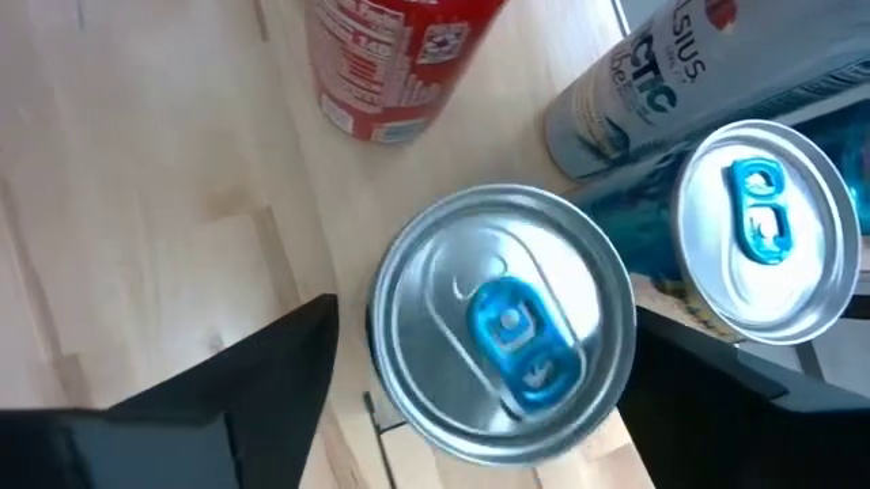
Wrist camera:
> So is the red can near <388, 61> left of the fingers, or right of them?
left
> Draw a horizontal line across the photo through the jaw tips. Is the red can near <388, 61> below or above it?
above
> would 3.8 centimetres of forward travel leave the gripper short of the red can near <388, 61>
yes
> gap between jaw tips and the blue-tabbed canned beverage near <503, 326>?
1 inch
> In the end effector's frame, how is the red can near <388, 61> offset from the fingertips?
2.4 centimetres to the left, then 6.0 centimetres up, then 5.5 centimetres forward
